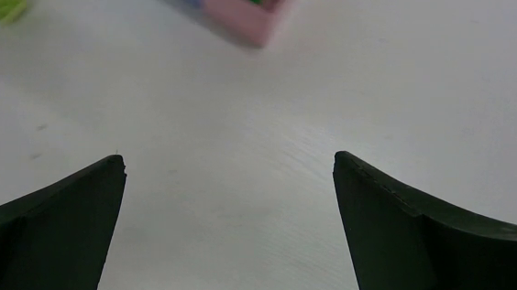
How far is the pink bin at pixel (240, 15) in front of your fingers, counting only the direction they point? About 183 mm.
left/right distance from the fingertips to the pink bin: That's 6 mm to the right.
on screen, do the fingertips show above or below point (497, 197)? The fingertips appear above point (497, 197) in the image.
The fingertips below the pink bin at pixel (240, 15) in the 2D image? Yes.
